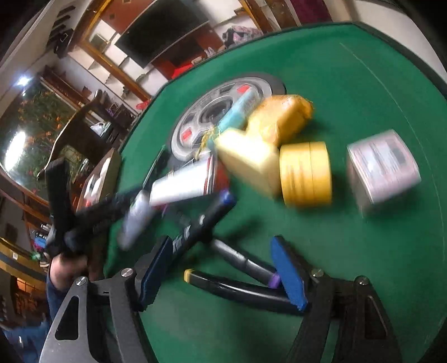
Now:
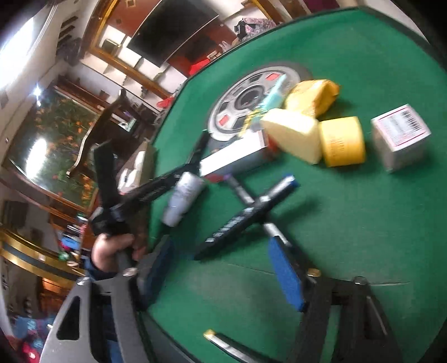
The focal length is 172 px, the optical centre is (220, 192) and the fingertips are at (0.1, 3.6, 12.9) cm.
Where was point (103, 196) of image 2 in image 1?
[57, 218]
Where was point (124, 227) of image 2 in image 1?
[78, 251]
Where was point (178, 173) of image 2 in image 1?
[134, 193]
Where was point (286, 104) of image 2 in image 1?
[248, 123]
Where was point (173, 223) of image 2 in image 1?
[127, 248]
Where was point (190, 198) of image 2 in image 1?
[143, 223]
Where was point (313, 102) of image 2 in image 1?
[277, 123]
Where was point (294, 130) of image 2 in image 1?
[246, 158]
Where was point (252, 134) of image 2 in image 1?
[206, 156]
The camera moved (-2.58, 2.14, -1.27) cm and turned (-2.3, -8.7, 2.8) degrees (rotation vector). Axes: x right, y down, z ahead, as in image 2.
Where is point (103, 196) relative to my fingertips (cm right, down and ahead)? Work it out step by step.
Match in image 1: (57, 218)
Lens distortion: too large to triangulate
Depth by eye ≈ 17.8 cm
Right of the camera ≈ -14.4 cm
Down from the camera ≈ 0.4 cm
Offset = (right, down, depth) − fingertips = (-14.4, 0.4, 17.8) − (0.1, 3.6, 12.9) = (-14.5, -3.2, 4.9) cm
Between the fingers? no
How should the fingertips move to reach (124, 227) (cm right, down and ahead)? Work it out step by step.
Match in image 1: (78, 251)
Lens distortion: too large to triangulate
Depth by eye ≈ 19.7 cm
Right of the camera ≈ -12.5 cm
Down from the camera ≈ 4.6 cm
Offset = (right, down, depth) − fingertips = (-12.5, 4.6, 19.7) − (0.1, 3.6, 12.9) = (-12.6, 1.0, 6.8) cm
Between the fingers? no
